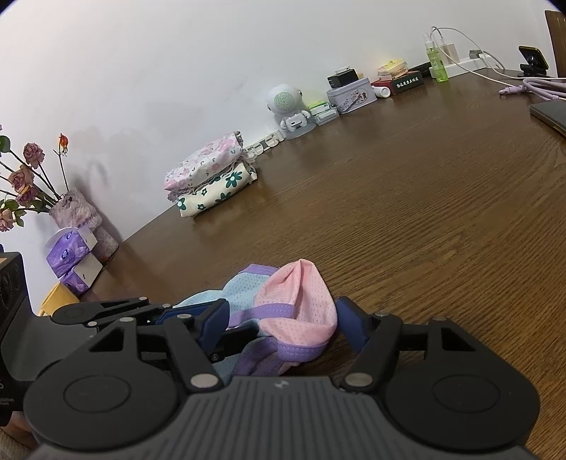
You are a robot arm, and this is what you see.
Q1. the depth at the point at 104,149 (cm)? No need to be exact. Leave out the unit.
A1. 61

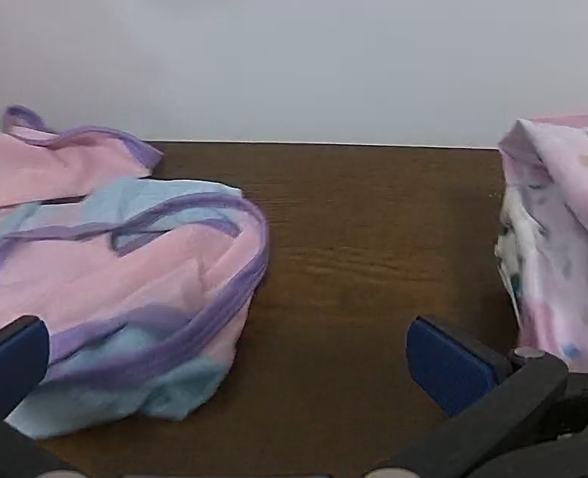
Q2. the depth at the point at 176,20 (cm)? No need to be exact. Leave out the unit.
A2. 32

